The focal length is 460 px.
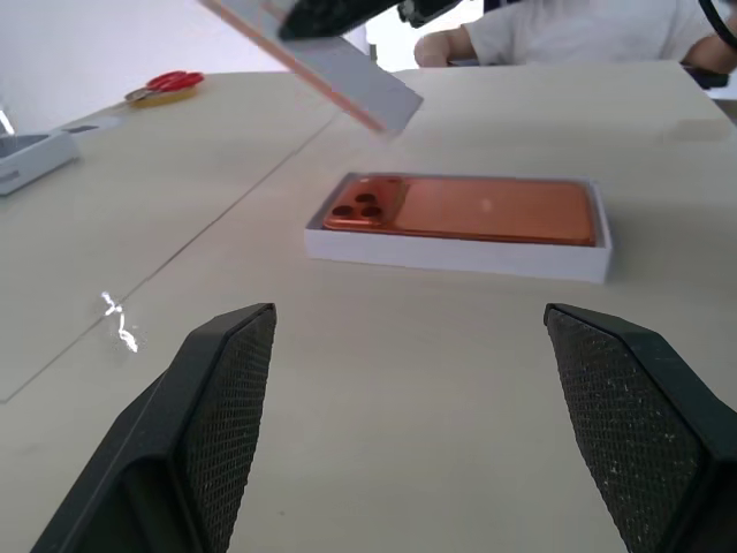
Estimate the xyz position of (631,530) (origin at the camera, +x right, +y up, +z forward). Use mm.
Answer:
(42, -40, 71)

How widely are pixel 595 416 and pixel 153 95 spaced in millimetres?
798

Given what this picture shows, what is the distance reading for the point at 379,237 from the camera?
0.273 metres

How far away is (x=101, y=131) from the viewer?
607 millimetres

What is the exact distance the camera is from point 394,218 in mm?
286

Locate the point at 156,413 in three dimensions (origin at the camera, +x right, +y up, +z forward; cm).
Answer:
(-3.0, -1.9, 6.3)

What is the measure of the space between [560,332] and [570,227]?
180 mm

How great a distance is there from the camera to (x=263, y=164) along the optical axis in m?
0.445

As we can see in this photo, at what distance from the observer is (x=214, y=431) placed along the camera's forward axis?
0.221ft

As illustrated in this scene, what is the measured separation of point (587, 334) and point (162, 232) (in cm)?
33.3

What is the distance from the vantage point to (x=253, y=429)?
0.087 m

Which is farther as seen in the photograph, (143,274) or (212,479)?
(143,274)

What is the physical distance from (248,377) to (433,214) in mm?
218

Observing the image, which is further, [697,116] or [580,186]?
[697,116]

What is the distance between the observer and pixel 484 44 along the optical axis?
1090mm

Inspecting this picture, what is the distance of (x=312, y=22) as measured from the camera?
0.725ft

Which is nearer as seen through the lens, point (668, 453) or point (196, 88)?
point (668, 453)
